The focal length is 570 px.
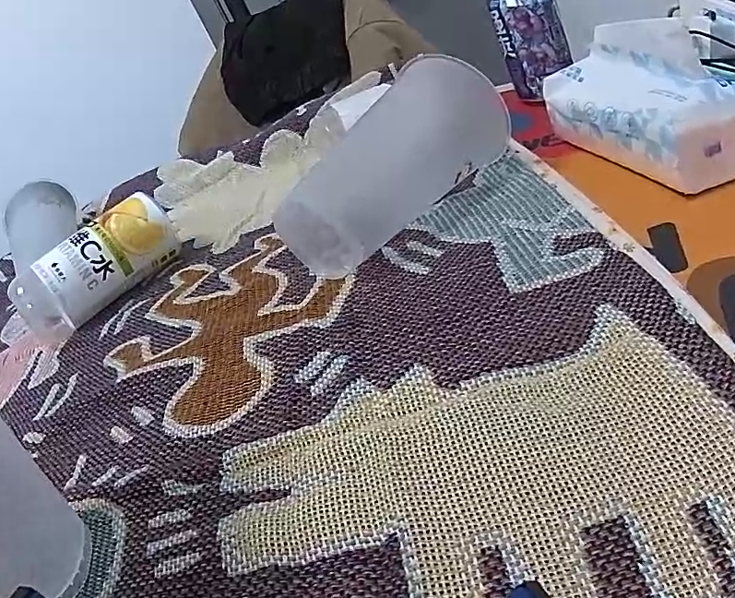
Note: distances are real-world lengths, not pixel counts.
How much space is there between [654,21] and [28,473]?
15.41 inches

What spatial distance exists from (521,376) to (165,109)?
176.9cm

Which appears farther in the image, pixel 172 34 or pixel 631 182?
pixel 172 34

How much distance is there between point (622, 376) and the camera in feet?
0.616

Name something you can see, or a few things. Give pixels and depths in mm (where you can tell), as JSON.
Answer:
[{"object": "can", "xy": [529, 38], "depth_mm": 466}, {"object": "tissue pack", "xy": [654, 116], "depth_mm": 288}, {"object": "patterned cloth", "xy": [460, 439], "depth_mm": 188}, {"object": "vitamin water bottle", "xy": [100, 255]}]

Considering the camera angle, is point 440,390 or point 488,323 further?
point 488,323

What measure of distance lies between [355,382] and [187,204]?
39.3 centimetres

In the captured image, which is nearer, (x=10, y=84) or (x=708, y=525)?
(x=708, y=525)

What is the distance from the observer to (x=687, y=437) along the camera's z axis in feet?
0.513

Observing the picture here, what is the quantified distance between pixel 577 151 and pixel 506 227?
0.138 m

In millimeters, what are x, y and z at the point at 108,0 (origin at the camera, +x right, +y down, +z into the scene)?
(-744, -994, 1484)

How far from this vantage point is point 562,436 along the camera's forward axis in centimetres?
17.6

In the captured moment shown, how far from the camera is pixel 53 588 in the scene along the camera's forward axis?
17.1cm

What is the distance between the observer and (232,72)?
1.048 m

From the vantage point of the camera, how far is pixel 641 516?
14.3 centimetres

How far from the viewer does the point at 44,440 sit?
0.281 meters

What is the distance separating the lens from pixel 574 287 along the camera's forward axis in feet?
0.790

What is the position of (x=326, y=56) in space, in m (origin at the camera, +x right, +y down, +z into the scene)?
(-0.056, -0.440, 0.955)
